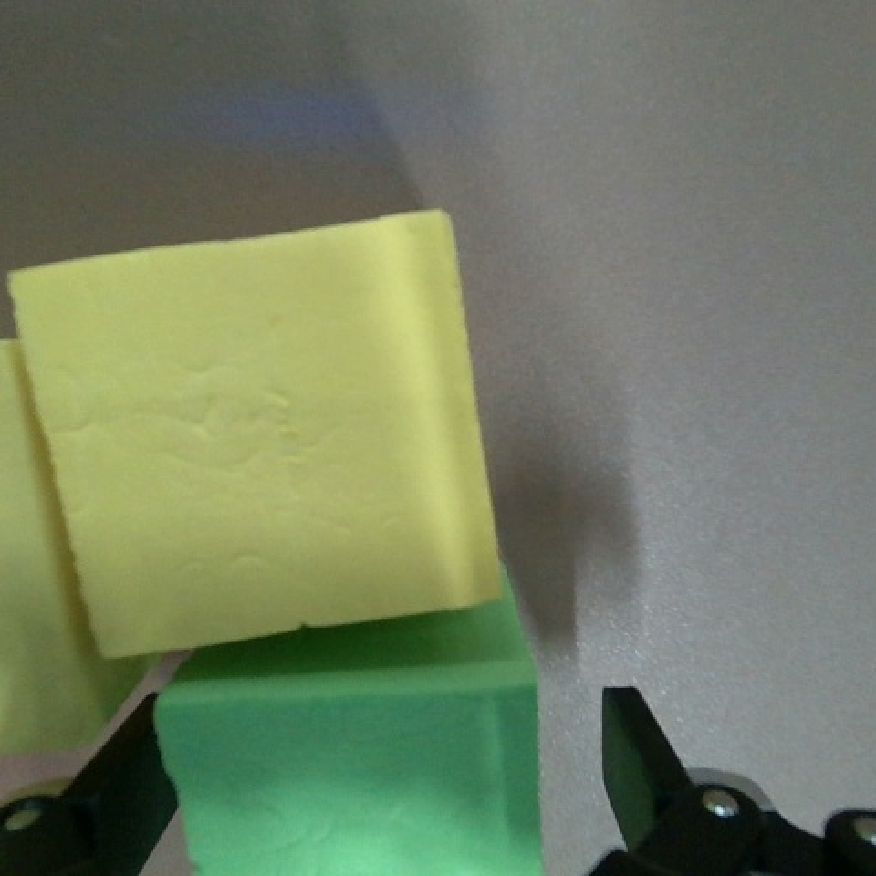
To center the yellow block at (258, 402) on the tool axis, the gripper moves 1 in left and 3 in up.
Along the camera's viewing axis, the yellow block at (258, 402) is 4 in out.
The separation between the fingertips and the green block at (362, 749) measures 2 in.
